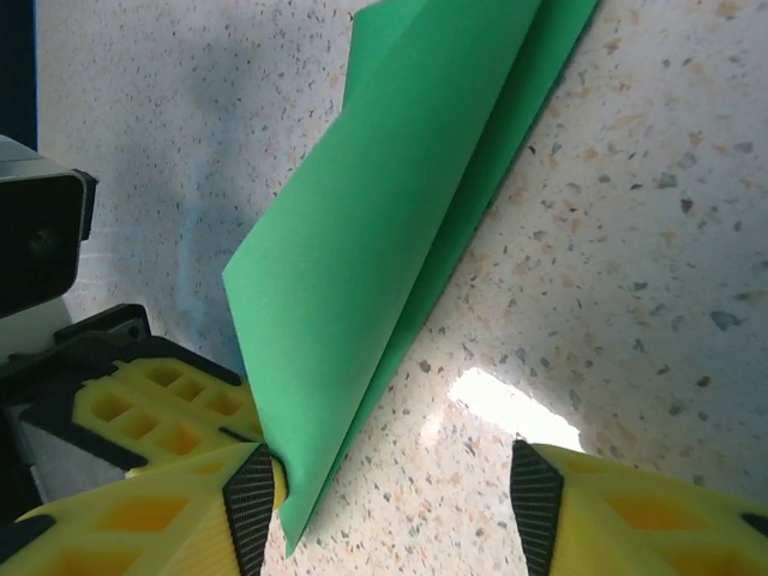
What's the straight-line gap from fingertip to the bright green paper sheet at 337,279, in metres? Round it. 0.04 m.
